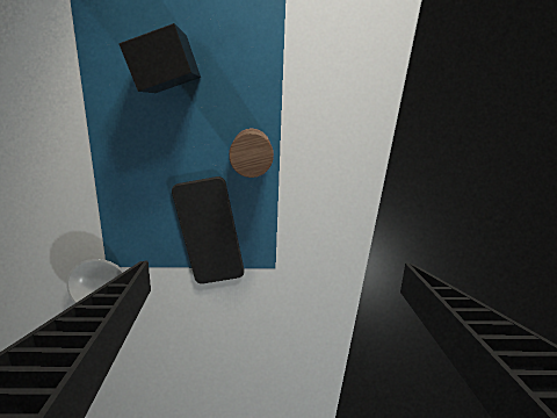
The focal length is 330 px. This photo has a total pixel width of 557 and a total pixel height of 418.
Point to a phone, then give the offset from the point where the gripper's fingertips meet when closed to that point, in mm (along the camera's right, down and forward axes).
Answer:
(208, 229), offset (-99, 0, 321)

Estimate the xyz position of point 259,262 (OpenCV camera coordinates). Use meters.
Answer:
(-0.030, 0.080, 0.489)

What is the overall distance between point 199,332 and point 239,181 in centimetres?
25.7

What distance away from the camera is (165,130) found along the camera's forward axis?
1.381ft

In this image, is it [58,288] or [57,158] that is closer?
[57,158]

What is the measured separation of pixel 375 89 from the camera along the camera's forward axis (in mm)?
428

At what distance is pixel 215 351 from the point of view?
1.748ft

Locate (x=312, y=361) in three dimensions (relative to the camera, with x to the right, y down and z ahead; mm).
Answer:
(55, 253, 552)

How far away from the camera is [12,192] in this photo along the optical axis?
16.91 inches

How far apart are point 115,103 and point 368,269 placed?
1.19 m

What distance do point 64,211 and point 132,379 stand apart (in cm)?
30.4

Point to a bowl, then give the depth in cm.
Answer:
(89,276), 47.1 cm

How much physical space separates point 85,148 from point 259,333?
37.6 cm

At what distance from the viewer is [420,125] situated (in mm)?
1213

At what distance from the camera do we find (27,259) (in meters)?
0.46

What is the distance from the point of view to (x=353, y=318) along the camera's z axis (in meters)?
0.53

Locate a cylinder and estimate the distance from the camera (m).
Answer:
(251,153), 0.371 m

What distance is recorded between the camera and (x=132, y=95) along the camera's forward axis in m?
0.41

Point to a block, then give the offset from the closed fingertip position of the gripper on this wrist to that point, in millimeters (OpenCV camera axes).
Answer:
(160, 59), offset (-122, -183, 196)

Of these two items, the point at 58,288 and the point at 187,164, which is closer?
the point at 187,164
